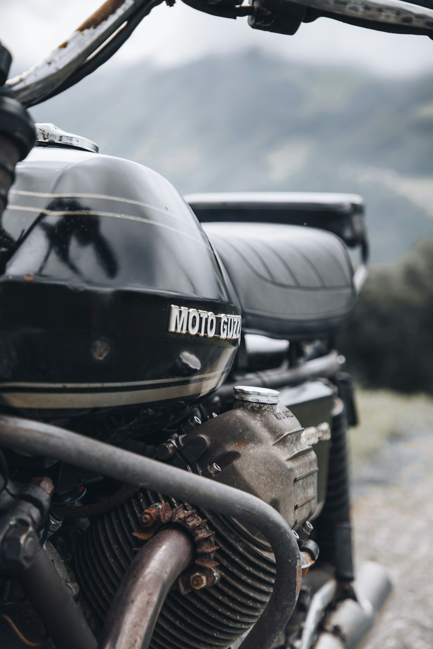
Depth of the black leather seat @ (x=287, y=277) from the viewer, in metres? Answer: Somewhere near 1.702 m.
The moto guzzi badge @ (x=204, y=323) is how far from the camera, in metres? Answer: 1.130 m.
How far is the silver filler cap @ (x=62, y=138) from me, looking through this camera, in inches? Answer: Approximately 46.3 in.
